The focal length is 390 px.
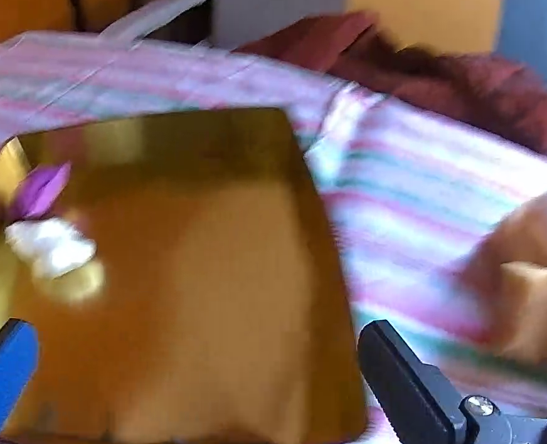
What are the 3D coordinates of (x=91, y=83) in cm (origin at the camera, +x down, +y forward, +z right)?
(-20.1, 48.2, -25.4)

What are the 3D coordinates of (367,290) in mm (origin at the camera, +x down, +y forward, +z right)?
(49, 272, 69)

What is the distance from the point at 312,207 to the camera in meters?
0.28

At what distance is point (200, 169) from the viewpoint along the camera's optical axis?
35.2 centimetres

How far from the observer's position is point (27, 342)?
0.304 feet

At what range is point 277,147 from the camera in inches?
14.12

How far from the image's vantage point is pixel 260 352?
239 mm

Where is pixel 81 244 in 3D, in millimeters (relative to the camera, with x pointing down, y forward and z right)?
(17, 257, -139)

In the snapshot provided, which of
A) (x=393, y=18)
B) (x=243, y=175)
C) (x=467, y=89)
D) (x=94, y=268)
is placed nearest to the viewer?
(x=94, y=268)

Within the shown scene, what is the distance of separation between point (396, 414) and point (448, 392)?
0.054 ft

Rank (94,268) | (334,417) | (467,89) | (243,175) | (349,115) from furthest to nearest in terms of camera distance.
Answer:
(467,89) > (349,115) > (243,175) > (94,268) > (334,417)

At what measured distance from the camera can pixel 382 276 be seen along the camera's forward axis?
28.2 cm

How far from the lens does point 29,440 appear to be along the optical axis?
177mm

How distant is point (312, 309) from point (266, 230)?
3.04 inches

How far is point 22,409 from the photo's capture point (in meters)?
0.19

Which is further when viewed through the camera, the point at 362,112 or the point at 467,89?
the point at 467,89

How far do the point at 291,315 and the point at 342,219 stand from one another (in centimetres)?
10.1

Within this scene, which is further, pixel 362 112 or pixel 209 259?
pixel 362 112

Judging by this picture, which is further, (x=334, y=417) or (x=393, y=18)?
(x=393, y=18)

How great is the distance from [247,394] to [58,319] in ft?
0.47

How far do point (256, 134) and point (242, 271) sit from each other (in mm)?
137

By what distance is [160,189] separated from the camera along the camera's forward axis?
333 millimetres

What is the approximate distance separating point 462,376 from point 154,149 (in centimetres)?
32.6
